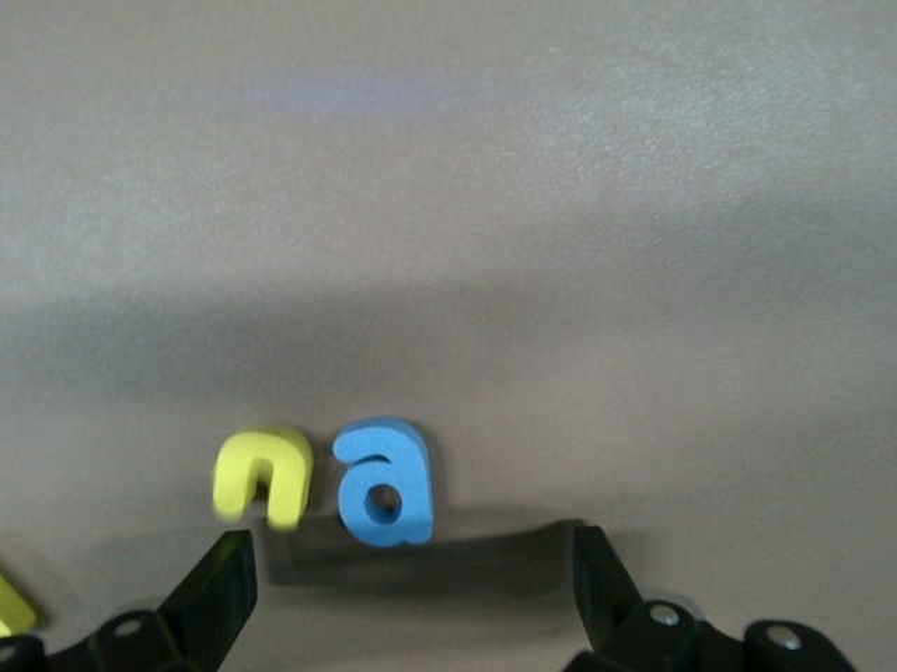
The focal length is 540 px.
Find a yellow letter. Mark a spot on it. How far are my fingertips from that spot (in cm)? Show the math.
Where the fingertips would meet: at (415, 535), depth ≈ 16.4 cm
Yellow letter: at (269, 454), depth ≈ 13.7 cm
Forward = object depth − fingertip depth = 13.7 − 16.4 = -2.7 cm
Right of the fingertips ≈ -3.5 cm
Down from the fingertips ≈ -3.0 cm
Straight-line distance = √(forward² + right² + down²) = √((-2.7)² + (-3.5)² + (-3.0)²) = 5.3 cm
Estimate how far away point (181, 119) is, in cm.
13.2
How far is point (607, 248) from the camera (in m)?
0.135
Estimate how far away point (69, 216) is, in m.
0.137
